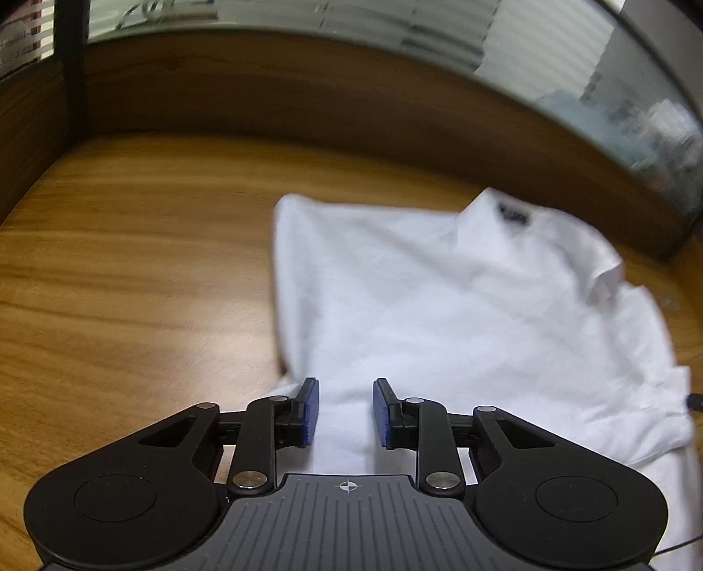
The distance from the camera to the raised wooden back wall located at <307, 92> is 30 centimeters.
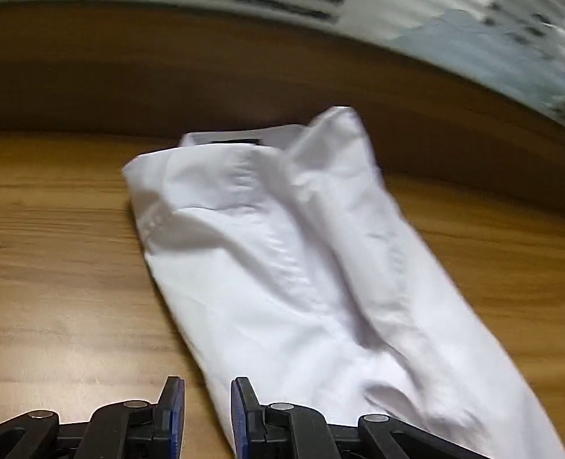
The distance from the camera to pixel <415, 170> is 46 centimeters.
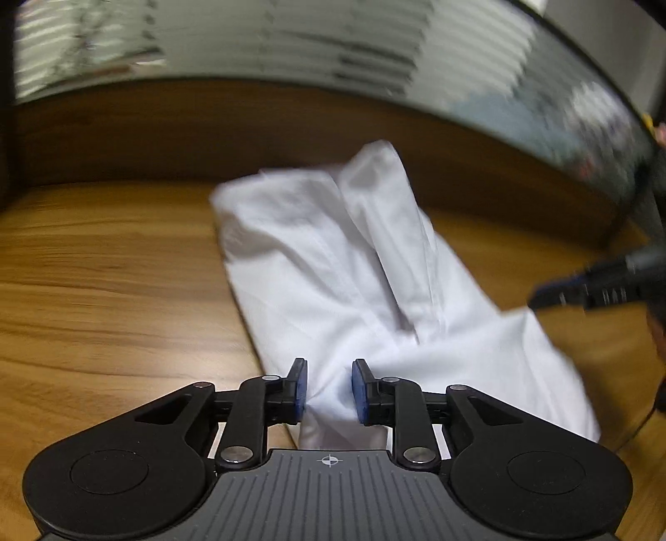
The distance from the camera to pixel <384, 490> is 5 centimeters.
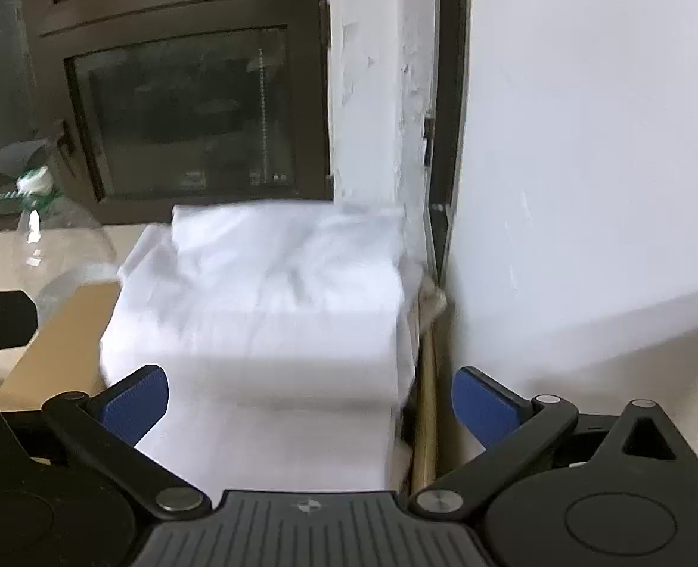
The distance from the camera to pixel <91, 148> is 87 centimeters.
